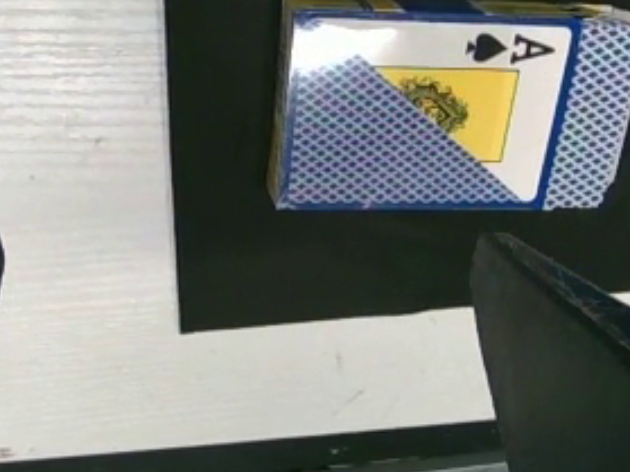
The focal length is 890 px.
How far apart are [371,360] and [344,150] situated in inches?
4.00

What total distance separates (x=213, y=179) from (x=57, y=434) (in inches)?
4.68

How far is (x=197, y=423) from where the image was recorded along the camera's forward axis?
344mm

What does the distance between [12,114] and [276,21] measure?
8.7 cm

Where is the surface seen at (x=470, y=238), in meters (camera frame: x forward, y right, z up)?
(0.325, 0.056, 0.000)

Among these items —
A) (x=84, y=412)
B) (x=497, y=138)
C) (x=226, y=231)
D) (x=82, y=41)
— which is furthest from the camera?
(x=84, y=412)

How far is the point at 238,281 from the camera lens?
31.5cm

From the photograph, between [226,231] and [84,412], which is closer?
[226,231]

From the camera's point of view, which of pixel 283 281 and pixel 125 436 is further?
pixel 125 436

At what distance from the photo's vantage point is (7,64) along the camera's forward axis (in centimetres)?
26.1

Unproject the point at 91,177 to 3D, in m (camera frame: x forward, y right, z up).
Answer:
(0.285, -0.073, 0.019)

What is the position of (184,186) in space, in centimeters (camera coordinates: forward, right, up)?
(29.2, -4.4, 1.7)

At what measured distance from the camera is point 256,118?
11.24 inches

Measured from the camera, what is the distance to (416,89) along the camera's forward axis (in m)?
0.27

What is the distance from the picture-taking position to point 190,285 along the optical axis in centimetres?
31.2

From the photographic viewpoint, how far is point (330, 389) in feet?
1.14

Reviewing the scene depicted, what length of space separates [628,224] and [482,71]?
0.338ft

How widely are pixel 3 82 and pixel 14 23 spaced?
19 mm

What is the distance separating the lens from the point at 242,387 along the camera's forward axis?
339 mm

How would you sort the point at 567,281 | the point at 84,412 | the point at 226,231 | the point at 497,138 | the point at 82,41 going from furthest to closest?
the point at 84,412 → the point at 226,231 → the point at 497,138 → the point at 82,41 → the point at 567,281

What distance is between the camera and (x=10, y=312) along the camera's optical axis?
0.30 metres

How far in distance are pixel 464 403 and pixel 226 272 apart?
11.7cm

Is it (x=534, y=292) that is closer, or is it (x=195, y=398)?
(x=534, y=292)
